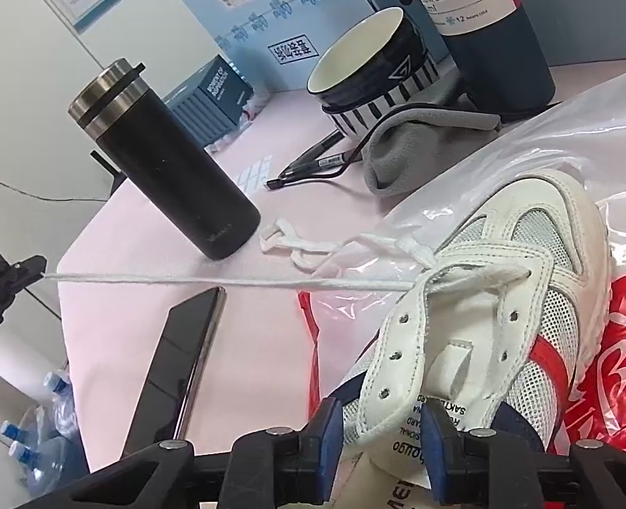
pixel (65, 36) or pixel (171, 482) in front = pixel (171, 482)
depth at pixel (473, 346) = 151 millimetres
far object pixel (467, 245) vs pixel (291, 267) = pixel (291, 267)
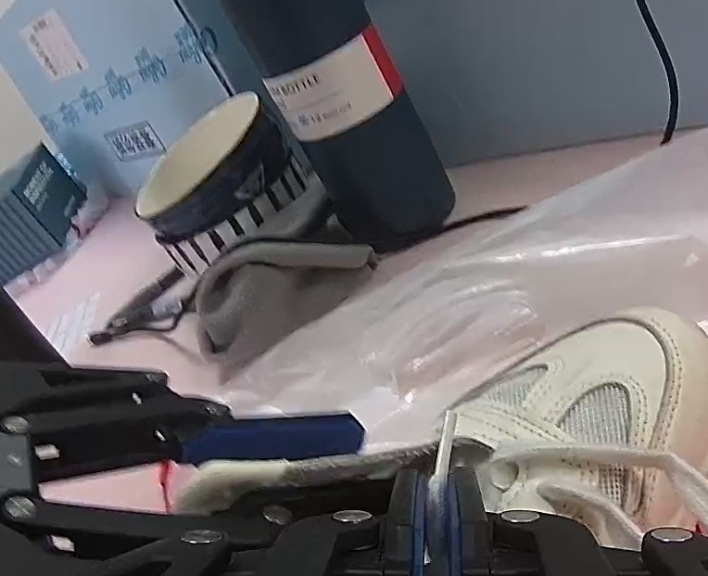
pixel (400, 205) or pixel (447, 333) in front = pixel (447, 333)
depth at pixel (458, 7) = 355 millimetres
far object pixel (451, 140) vs pixel (63, 5) = pixel (63, 5)
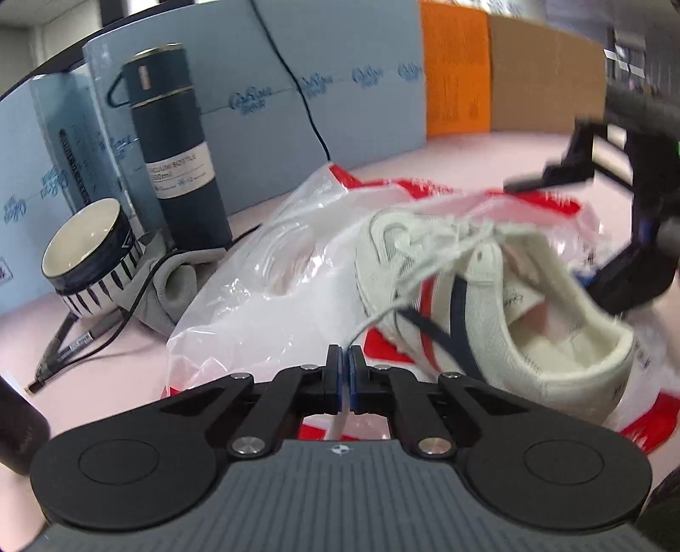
pixel (199, 324) or pixel (368, 24) in front = pixel (199, 324)
depth at pixel (504, 370) = 113 millimetres
far object pixel (213, 362) vs pixel (199, 263) = pixel (199, 263)
